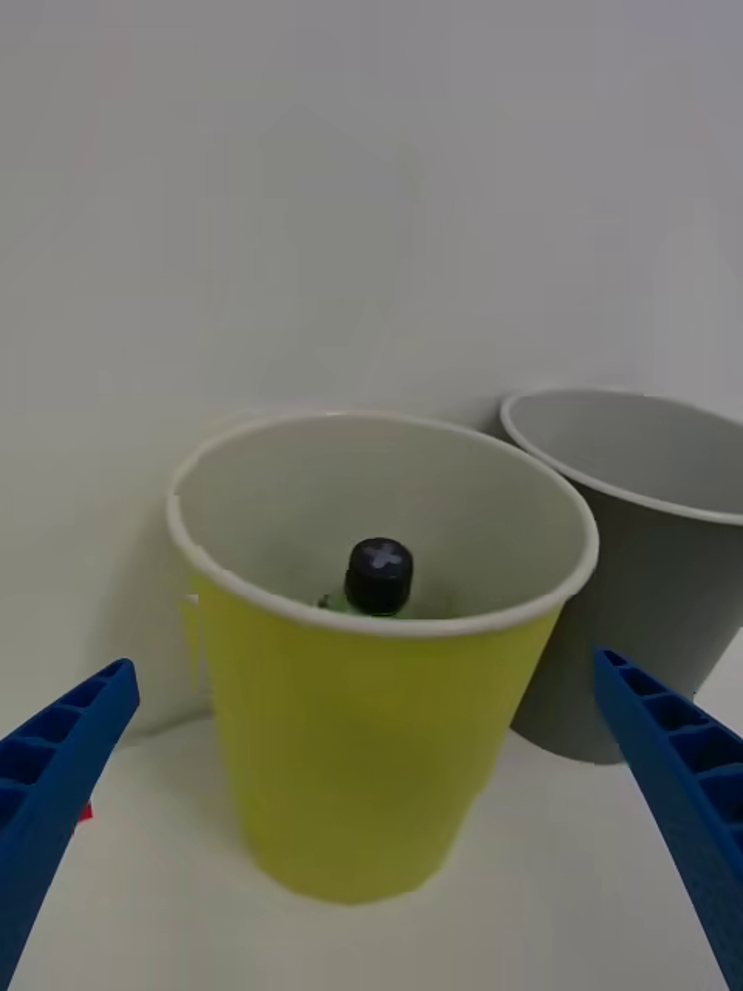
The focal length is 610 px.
Input: how long is the thing, the green bin at pixel (x=364, y=759)
Output: 254 mm
Input: Tell me the distance from the viewpoint to the green bin at pixel (x=364, y=759).
Output: 268 mm
